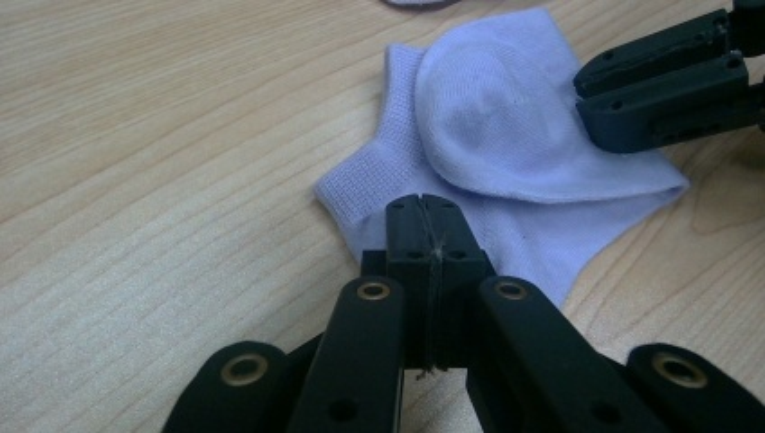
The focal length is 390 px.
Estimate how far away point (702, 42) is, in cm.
10.7
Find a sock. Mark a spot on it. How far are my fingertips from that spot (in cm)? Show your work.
Where the fingertips would meet: at (416, 242), depth ≈ 11.4 cm
Sock: at (479, 143), depth ≈ 10.7 cm
Ahead = object depth - fingertip depth = 10.7 - 11.4 = -0.7 cm
Right of the fingertips ≈ 1.7 cm
Down from the fingertips ≈ -2.8 cm
Distance = √(ahead² + right² + down²) = √((-0.7)² + 1.7² + (-2.8)²) = 3.3 cm
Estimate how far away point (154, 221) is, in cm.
10.9
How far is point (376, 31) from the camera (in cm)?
15.2
